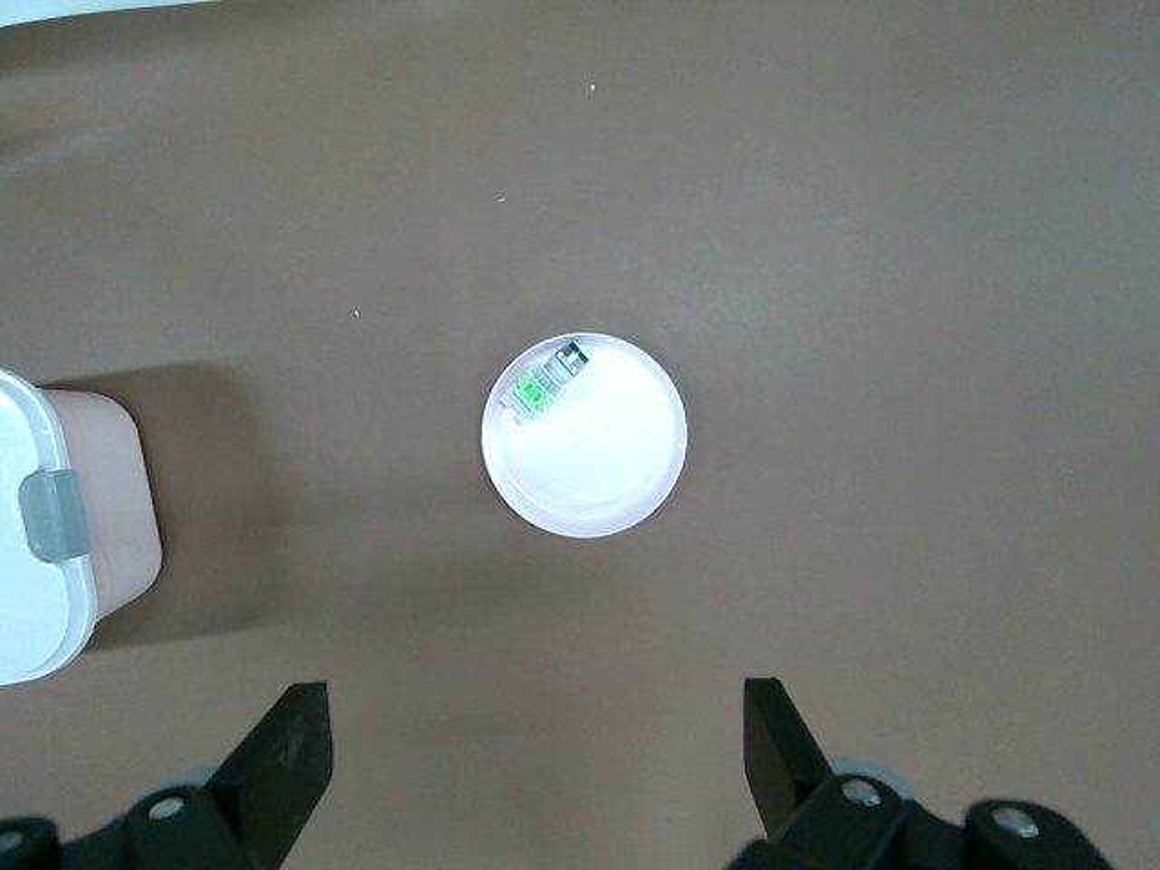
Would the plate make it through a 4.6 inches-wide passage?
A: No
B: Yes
A
